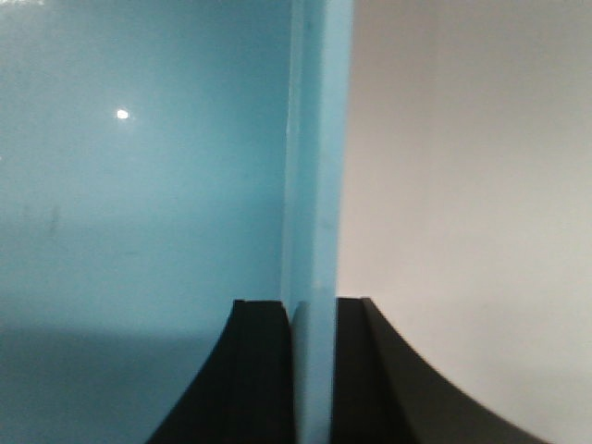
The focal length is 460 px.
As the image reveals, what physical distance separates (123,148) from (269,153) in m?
0.056

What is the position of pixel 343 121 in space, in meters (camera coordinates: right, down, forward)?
(0.010, -0.017, 0.092)

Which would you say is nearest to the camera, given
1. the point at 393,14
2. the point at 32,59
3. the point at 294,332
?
the point at 294,332

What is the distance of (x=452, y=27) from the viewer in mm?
220

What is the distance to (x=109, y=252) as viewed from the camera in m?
0.188

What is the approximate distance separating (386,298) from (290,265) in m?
0.114

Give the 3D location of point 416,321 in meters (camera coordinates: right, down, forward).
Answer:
(0.064, 0.061, 0.242)

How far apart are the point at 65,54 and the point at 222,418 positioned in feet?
0.464

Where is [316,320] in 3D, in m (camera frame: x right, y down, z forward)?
(0.004, 0.020, 0.079)

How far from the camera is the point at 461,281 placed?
0.775ft

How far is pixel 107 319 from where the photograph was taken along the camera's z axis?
0.631ft

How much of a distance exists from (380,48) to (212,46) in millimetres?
96

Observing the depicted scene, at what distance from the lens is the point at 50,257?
7.31 inches

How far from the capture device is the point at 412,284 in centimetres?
23.7

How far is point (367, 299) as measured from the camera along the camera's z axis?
107 millimetres

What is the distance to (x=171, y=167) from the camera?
17.3 centimetres

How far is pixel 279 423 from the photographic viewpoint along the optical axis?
0.219ft

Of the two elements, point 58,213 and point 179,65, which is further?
point 58,213

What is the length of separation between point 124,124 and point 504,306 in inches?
7.90

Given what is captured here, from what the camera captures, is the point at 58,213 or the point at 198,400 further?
the point at 58,213

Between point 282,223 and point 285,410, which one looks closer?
point 285,410

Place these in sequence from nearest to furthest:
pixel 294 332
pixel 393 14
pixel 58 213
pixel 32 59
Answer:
pixel 294 332 < pixel 32 59 < pixel 58 213 < pixel 393 14

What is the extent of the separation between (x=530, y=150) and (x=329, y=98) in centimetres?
17.5
